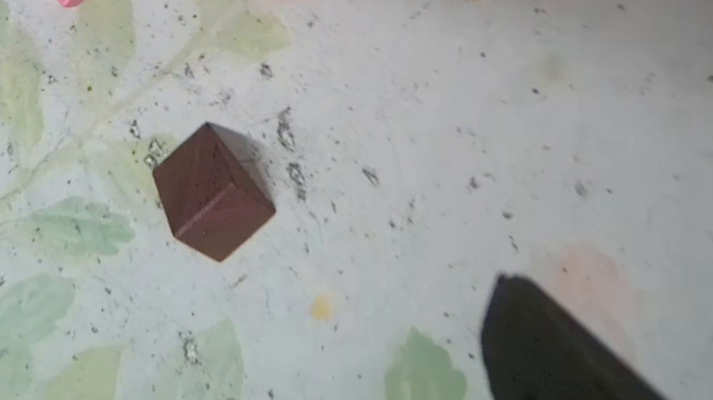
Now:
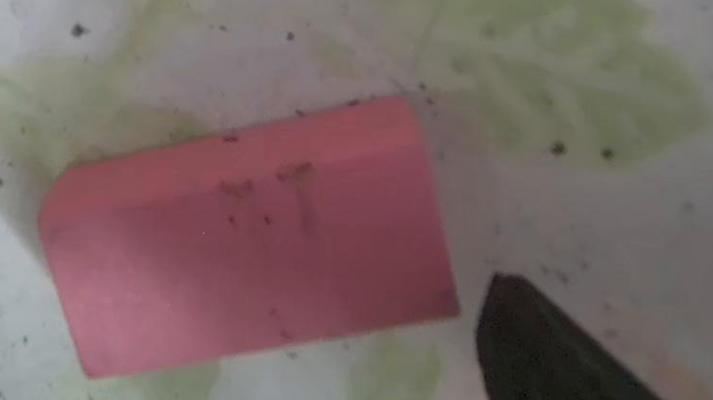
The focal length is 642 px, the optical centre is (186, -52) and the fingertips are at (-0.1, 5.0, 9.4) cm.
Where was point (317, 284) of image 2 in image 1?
out of view
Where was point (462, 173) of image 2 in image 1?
out of view
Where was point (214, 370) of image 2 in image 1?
[129, 4]
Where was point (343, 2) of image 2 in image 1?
out of view
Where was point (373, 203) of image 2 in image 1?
out of view
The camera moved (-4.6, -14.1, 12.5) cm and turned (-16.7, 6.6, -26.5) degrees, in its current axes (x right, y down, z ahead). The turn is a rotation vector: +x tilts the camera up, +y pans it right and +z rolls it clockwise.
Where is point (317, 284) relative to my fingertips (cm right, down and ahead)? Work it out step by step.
Match in image 1: out of view, so can't triangulate
Estimated depth ≈ 9.7 cm
Right of the camera ≈ 2.0 cm
Down from the camera ≈ 4.8 cm
From the fingertips = (right, down, depth) - fingertips = (2.0, 4.8, 9.7) - (-0.1, 5.0, 9.4) = (2.1, -0.2, 0.3) cm
Between the fingers? maybe
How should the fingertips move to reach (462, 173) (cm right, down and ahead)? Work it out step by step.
Match in image 1: out of view, so can't triangulate
Estimated depth ≈ 10.7 cm
Right of the camera ≈ 4.6 cm
Down from the camera ≈ 3.5 cm
From the fingertips = (right, down, depth) - fingertips = (4.6, 3.5, 10.7) - (-0.1, 5.0, 9.4) = (4.7, -1.5, 1.3) cm
Between the fingers? no
